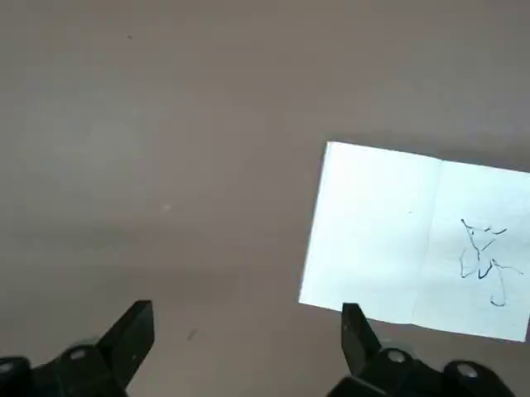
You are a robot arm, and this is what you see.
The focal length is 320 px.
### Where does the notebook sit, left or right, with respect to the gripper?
Right.

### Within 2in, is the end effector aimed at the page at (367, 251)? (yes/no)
No.

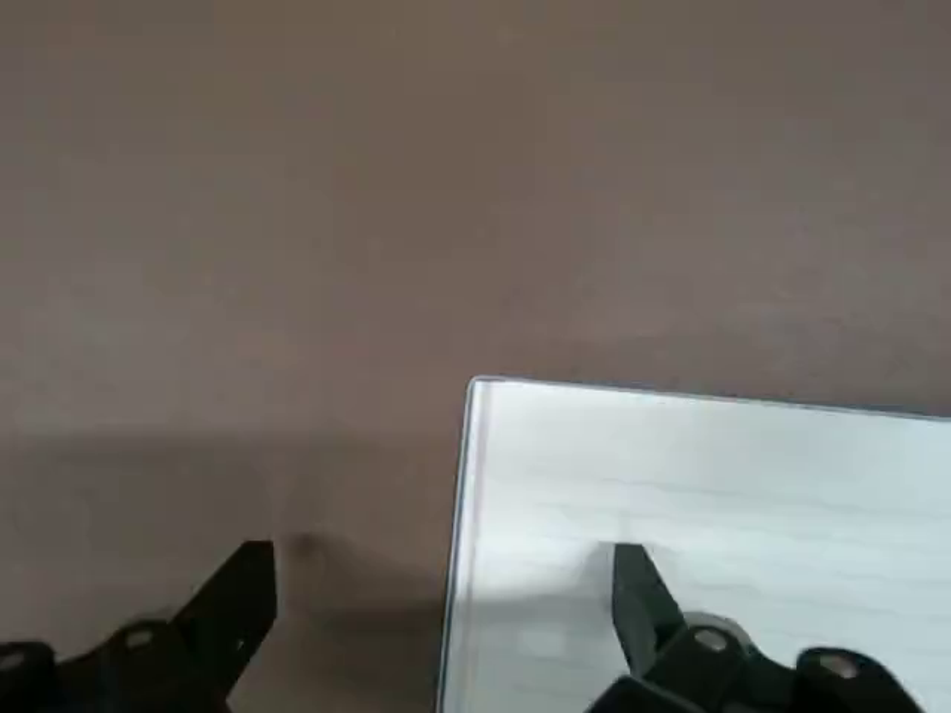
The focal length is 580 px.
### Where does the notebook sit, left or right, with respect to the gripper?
Right.

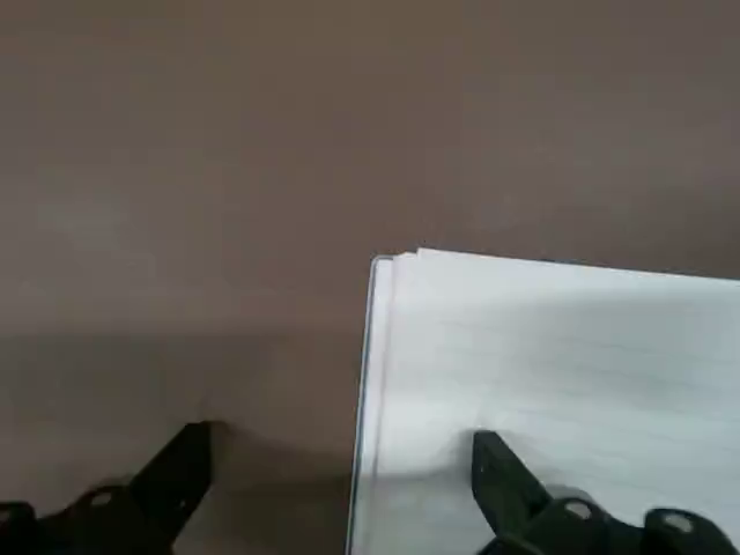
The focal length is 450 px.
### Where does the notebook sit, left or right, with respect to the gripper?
Right.

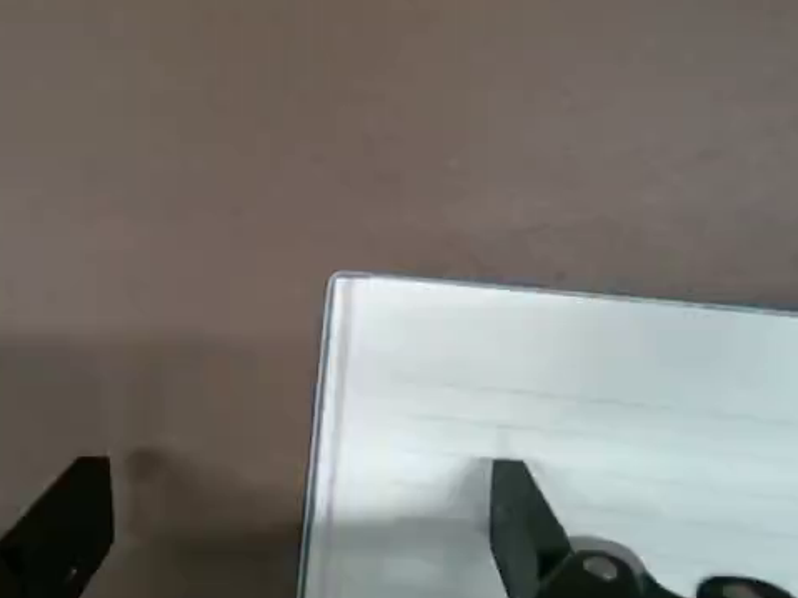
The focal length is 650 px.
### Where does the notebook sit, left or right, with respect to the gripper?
Right.

